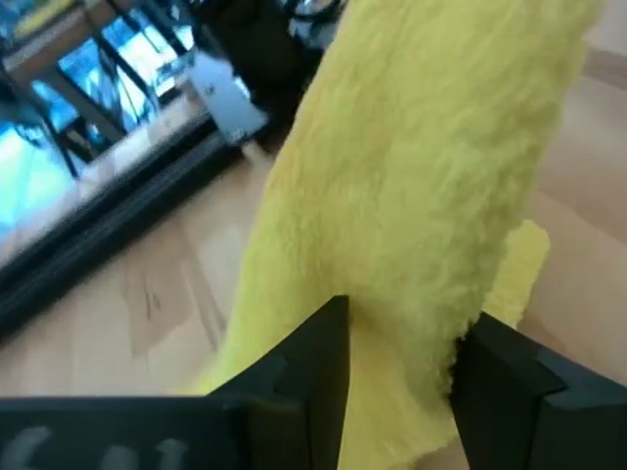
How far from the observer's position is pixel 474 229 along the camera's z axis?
0.083 metres

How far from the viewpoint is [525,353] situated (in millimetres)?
68

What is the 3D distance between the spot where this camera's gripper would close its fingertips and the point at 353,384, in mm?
21

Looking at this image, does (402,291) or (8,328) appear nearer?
(402,291)

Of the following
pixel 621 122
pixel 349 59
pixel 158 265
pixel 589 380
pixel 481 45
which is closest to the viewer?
pixel 589 380

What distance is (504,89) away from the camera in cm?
7.9

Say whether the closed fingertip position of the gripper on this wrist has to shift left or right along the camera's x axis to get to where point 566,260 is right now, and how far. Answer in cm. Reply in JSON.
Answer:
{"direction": "right", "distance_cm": 7.8}

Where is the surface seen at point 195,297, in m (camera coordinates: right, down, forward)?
(-0.069, 0.036, 0.255)

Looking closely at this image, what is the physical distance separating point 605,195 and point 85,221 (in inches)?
14.24

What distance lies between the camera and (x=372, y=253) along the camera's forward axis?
9.8cm

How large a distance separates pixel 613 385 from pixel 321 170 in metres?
0.075

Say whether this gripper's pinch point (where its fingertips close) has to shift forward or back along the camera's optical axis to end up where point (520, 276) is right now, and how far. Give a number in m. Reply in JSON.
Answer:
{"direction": "forward", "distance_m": 0.042}

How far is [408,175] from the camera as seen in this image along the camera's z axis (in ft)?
0.301

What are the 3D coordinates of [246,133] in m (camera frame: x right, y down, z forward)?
(-0.046, -0.071, 0.301)

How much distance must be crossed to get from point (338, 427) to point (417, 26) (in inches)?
3.40

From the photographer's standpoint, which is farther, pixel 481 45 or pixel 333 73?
pixel 333 73

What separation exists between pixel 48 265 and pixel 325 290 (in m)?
0.310

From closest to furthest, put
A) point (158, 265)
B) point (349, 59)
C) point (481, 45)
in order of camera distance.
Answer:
point (481, 45)
point (349, 59)
point (158, 265)

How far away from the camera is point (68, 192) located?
0.469m

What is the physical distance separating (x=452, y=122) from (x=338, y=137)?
2.9 cm

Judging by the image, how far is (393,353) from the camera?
0.098 metres

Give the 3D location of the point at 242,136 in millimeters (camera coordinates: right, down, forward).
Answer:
(-49, -69, 300)

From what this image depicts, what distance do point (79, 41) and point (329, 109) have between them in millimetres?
1456

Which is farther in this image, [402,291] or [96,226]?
[96,226]

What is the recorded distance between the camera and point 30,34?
52.38 inches

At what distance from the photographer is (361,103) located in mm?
100

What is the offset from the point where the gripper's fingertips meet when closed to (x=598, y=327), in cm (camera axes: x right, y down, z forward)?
(7.8, 1.1, 2.8)
